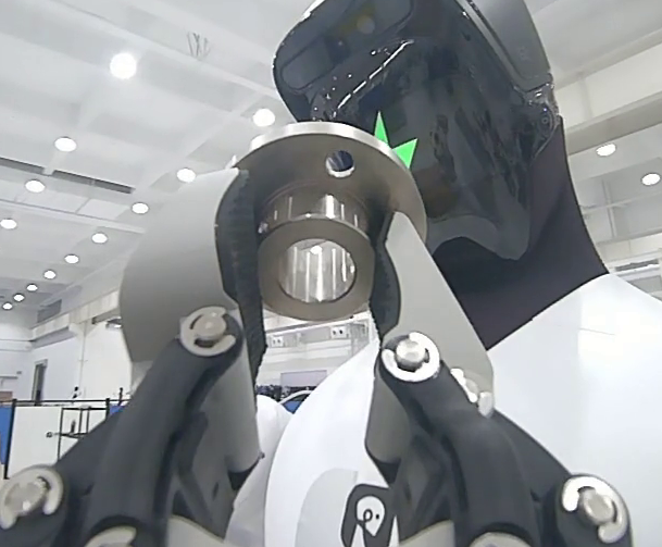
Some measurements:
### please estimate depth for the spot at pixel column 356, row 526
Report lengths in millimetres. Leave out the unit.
265

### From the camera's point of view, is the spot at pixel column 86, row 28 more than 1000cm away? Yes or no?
no

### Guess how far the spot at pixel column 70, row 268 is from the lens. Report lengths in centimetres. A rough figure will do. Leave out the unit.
717

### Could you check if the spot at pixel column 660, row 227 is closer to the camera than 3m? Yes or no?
no

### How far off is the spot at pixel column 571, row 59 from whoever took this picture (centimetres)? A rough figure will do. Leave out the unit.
470

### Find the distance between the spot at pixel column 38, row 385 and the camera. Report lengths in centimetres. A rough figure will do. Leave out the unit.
641

